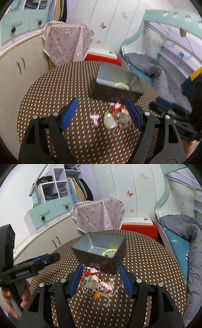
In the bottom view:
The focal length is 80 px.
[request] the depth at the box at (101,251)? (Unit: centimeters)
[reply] Roughly 28.2 centimeters.
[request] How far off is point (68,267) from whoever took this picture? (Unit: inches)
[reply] I'd estimate 9.8 inches.
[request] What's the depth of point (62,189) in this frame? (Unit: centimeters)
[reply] That's 84.9 centimeters.
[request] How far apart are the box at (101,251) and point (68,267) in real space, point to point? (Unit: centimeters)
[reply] I get 13.2 centimeters.
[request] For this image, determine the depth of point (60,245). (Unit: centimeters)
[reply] I'd estimate 83.7 centimeters.
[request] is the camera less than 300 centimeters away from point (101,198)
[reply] yes
